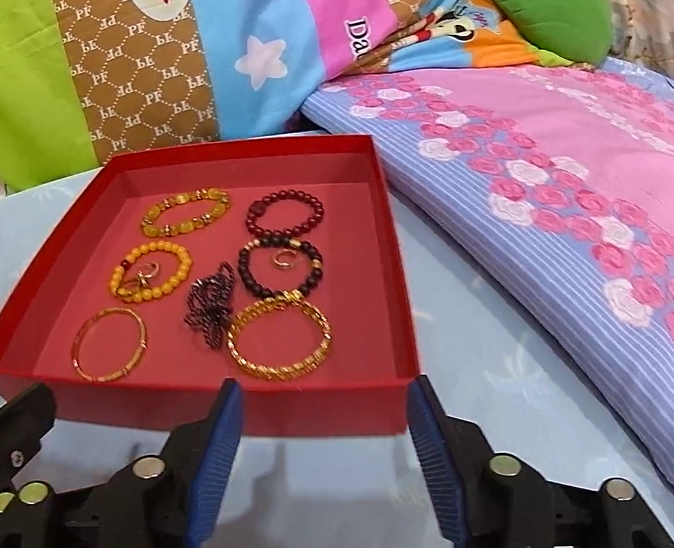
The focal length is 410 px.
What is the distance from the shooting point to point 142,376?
8.44 inches

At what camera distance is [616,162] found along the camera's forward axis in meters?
0.33

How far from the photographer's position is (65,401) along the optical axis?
0.556 ft

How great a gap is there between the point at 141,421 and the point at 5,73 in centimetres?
39.0

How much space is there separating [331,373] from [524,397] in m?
0.11

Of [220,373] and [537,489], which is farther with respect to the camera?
[220,373]

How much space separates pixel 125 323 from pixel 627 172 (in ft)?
1.47

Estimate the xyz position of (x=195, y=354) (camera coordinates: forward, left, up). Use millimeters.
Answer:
(227, 84, -47)

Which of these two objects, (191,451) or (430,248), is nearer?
(191,451)

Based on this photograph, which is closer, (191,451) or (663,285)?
(191,451)

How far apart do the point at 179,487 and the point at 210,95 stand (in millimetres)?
400

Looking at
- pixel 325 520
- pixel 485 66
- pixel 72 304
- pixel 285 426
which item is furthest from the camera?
pixel 485 66

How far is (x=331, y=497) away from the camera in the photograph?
0.17 m

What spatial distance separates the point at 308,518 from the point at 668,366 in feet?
0.67

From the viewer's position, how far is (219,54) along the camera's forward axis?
1.191ft

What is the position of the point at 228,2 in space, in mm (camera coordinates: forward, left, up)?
(340, 109, 280)

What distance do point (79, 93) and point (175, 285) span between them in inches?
10.23

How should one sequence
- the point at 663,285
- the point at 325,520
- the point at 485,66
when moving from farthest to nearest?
1. the point at 485,66
2. the point at 663,285
3. the point at 325,520

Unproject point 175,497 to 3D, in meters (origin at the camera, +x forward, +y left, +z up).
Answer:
(0.066, 0.031, -0.043)

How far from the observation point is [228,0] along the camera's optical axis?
338 mm

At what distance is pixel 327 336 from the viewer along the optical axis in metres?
0.22

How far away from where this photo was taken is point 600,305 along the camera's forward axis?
0.662 feet

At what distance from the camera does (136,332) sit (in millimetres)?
238
